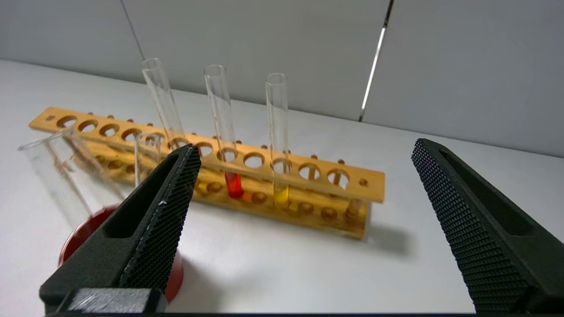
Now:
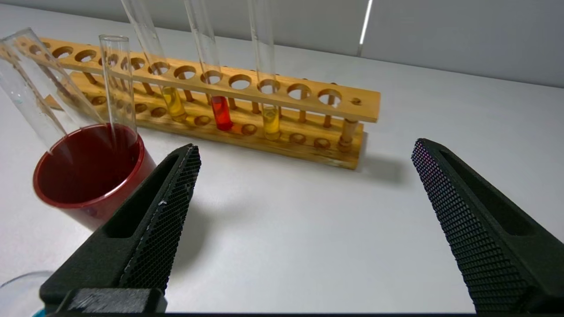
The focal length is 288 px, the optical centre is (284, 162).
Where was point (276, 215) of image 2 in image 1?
[286, 288]
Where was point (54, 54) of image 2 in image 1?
[79, 128]
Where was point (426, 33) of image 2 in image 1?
[423, 104]
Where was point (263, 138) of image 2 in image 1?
[272, 208]
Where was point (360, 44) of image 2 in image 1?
[362, 109]
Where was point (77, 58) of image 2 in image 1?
[101, 131]
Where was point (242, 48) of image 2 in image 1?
[250, 111]
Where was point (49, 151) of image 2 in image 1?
[75, 233]
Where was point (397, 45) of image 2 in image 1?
[396, 113]
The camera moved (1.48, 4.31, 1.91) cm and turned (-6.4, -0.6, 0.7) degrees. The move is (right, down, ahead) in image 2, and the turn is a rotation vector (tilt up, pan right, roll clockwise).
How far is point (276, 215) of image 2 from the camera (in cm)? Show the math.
In image 1: (286, 288)
Lens distortion: small
With the camera's turn undone = (286, 288) rotated by (6.4, 0.6, -0.7) degrees = (290, 251)
Disparity in y = 251 - 215 = 36 px
Pixels from centre = 251 - 162 = 89 px
Depth = (focal length × move down - pixels from centre × move ahead) / disparity = (288 × 4.31 - 89 × 1.91) / 36 = (1241.28 - 169.99) / 36 = 1071.29 / 36 = 29.8 cm
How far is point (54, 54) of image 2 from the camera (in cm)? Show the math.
In image 1: (79, 128)
Lens distortion: small
With the camera's turn undone = (79, 128) rotated by (6.4, 0.6, -0.7) degrees = (79, 98)
Disparity in y = 98 - 54 = 44 px
Pixels from centre = 98 - 162 = -64 px
Depth = (focal length × move down - pixels from centre × move ahead) / disparity = (288 × 4.31 - (-64) × 1.91) / 44 = (1241.28 - (-122.24)) / 44 = 1363.52 / 44 = 31.0 cm
